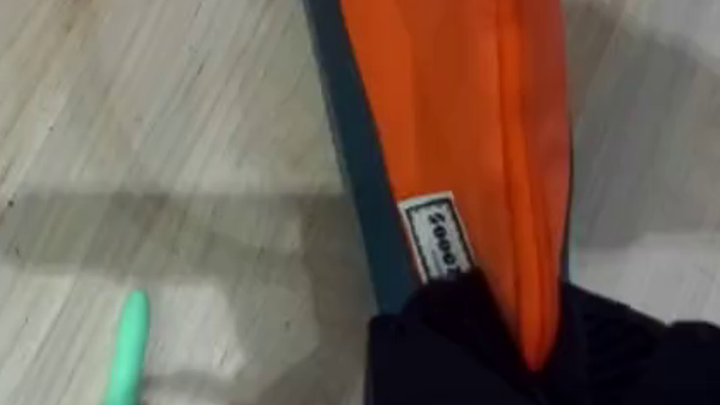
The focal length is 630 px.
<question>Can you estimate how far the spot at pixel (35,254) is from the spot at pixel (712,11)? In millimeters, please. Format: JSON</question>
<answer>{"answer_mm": 311}</answer>
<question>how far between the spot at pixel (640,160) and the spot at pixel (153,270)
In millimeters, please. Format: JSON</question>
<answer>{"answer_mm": 211}</answer>
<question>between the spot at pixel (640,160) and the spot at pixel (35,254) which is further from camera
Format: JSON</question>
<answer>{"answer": "spot at pixel (640,160)"}</answer>
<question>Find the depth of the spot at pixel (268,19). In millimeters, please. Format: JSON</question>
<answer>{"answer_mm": 247}</answer>
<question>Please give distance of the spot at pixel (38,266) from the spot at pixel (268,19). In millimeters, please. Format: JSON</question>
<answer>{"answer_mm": 124}</answer>
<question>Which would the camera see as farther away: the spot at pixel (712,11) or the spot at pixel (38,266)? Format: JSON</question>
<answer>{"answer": "spot at pixel (712,11)"}</answer>
